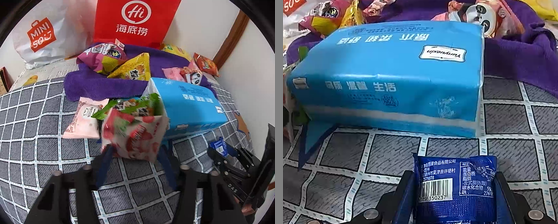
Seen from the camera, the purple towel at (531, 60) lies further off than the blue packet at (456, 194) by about 6.8 cm.
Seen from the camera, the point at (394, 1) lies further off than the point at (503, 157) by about 22.8 cm.
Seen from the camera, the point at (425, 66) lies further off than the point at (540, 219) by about 5.3 cm.
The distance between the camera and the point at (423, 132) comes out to 14.8 cm.
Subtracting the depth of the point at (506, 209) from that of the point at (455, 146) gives 6.2 cm.
